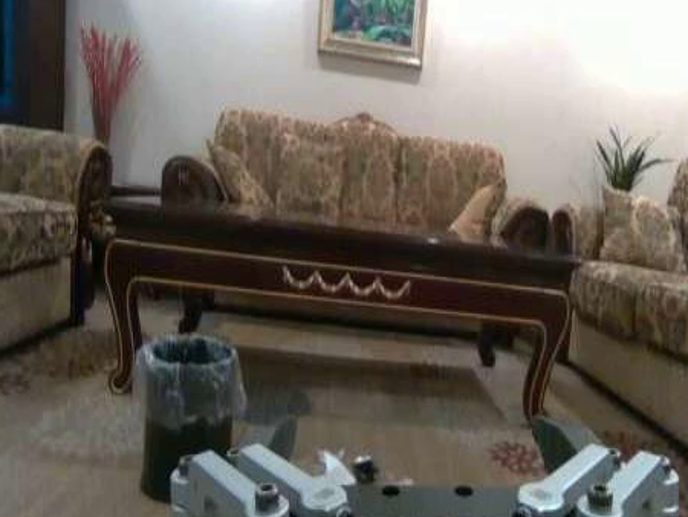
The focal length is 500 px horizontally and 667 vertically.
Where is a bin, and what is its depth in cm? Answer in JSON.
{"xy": [188, 404], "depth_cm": 115.6}
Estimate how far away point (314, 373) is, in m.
2.096
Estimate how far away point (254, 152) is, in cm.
331.8
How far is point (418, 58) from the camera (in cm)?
365.1
